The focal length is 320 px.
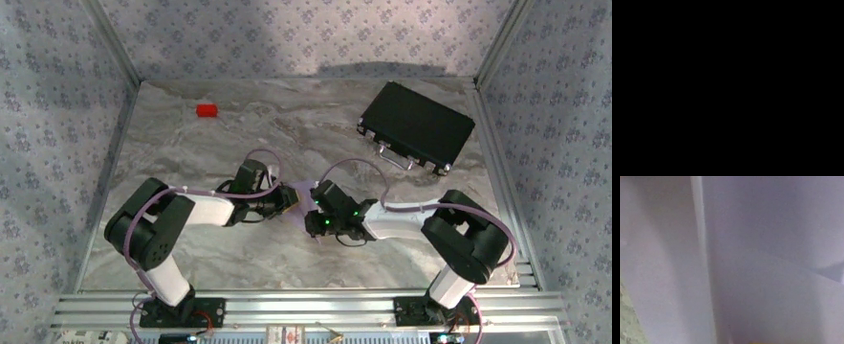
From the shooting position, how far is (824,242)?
88 millimetres

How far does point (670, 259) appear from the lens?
11.1 centimetres

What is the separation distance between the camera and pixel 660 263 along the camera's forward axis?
0.370 feet

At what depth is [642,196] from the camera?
11.3cm

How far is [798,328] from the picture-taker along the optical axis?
92 millimetres

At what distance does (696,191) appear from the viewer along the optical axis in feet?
0.34

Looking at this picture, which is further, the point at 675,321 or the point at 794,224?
the point at 675,321

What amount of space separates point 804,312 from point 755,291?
0.050 feet

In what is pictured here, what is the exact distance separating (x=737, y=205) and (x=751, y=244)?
0.01 m

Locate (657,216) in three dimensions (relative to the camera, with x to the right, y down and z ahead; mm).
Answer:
(-26, -15, 112)

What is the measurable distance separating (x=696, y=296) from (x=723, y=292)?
0.01 metres

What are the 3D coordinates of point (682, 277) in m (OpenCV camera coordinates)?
(-0.017, 0.006, 0.110)

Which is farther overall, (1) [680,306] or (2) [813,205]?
(1) [680,306]

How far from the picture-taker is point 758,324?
0.10 m

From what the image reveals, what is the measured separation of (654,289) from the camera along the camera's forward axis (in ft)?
0.37

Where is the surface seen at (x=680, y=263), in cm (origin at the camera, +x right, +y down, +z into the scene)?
(-1.8, 0.1, 11.0)

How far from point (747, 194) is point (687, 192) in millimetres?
23

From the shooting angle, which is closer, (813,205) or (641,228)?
(813,205)

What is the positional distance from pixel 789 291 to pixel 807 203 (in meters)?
0.03

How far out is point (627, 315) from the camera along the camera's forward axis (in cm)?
11.8
